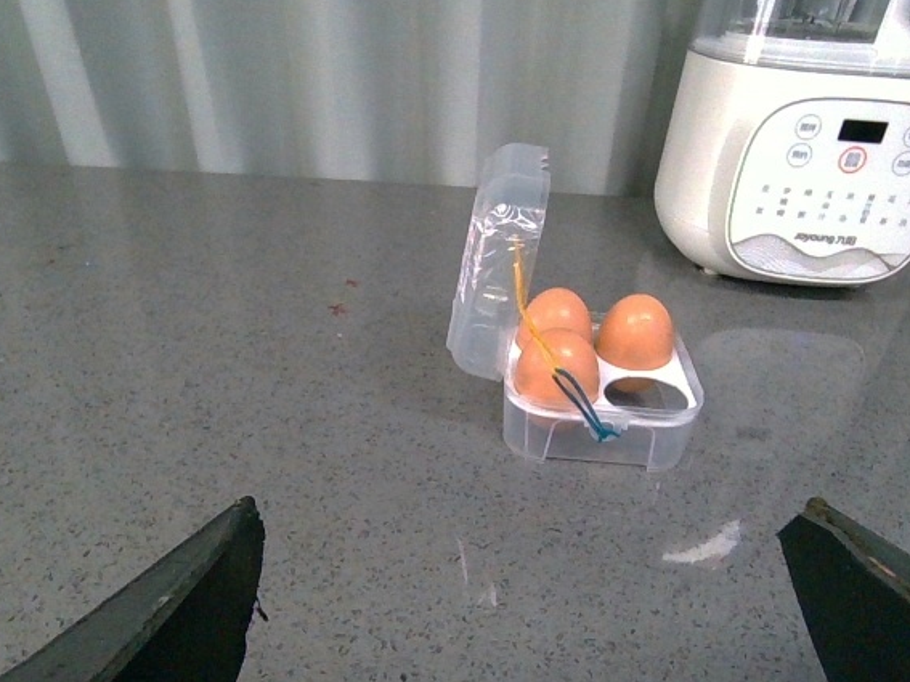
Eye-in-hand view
(1) if the hand moves 0.4 m straight ahead, does it still fall short of the egg at 557,308
Solution: no
(2) Tell me if the box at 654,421 is further right than the fingers.
Solution: yes
(3) What's the sideways correction so the jaws line up with the egg at 557,308?
Solution: right: 0.040 m
